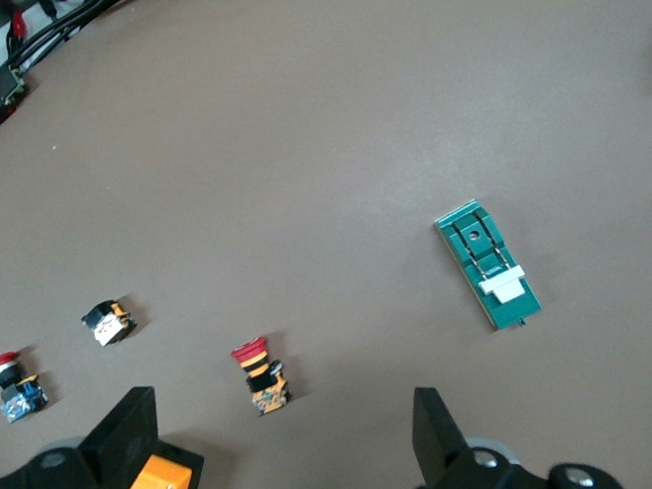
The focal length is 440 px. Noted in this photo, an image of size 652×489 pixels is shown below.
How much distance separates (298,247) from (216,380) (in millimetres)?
179

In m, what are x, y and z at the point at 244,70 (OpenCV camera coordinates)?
(-0.091, -0.194, 0.488)

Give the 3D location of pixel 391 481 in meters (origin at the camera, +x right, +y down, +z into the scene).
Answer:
(0.069, 0.250, 0.453)

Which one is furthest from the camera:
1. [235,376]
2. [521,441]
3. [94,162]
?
[94,162]

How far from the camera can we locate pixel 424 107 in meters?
0.452

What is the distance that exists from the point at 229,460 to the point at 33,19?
580 millimetres

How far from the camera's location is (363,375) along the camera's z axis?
45.9cm

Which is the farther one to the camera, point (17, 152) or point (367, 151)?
point (17, 152)

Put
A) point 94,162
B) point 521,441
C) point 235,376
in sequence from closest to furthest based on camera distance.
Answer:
point 521,441 < point 235,376 < point 94,162

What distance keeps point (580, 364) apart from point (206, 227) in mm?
412

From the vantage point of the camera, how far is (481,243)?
1.299 feet

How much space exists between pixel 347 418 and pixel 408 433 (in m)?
0.065

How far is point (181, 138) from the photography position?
501mm

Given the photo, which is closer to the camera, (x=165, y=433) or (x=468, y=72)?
(x=468, y=72)

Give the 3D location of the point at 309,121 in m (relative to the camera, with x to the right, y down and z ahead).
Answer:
(-0.018, -0.133, 0.474)

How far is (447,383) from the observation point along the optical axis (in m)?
0.444

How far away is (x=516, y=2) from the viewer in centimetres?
43.7

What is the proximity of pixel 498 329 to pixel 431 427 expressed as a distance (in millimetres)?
320

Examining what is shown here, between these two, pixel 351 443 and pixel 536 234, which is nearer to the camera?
pixel 536 234

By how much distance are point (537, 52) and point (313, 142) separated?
0.239 m

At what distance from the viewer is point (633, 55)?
0.417 metres

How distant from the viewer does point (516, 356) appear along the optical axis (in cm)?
43.2

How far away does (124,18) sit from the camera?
515 millimetres
